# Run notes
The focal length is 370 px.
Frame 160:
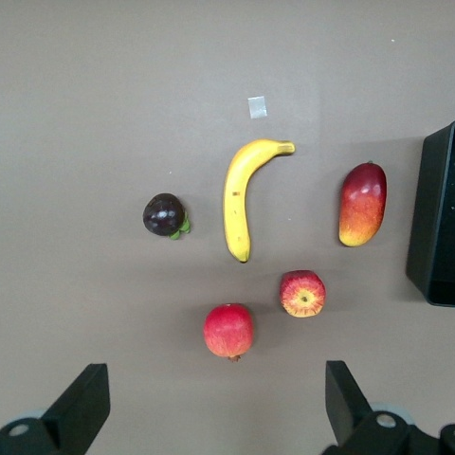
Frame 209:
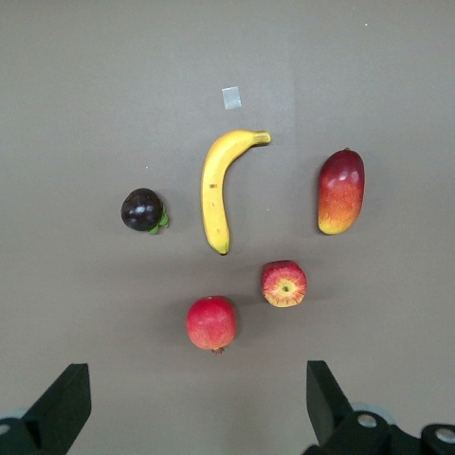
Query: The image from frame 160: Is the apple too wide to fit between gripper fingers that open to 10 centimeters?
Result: No
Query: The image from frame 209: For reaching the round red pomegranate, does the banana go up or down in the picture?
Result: down
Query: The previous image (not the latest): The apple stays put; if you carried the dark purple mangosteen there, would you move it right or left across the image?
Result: right
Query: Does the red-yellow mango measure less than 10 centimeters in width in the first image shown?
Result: Yes
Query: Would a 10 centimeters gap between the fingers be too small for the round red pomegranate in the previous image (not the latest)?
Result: No
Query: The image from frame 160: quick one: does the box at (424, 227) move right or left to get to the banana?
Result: left
